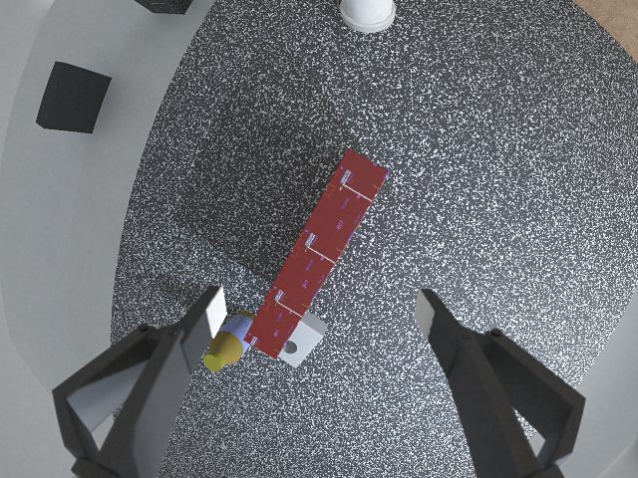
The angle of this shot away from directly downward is 14°.
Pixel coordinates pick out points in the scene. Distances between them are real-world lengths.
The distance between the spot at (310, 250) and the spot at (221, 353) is 8.9 inches.
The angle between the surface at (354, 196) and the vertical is 90°.
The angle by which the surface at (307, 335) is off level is 0°.
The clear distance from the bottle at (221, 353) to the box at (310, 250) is 2.9 inches.
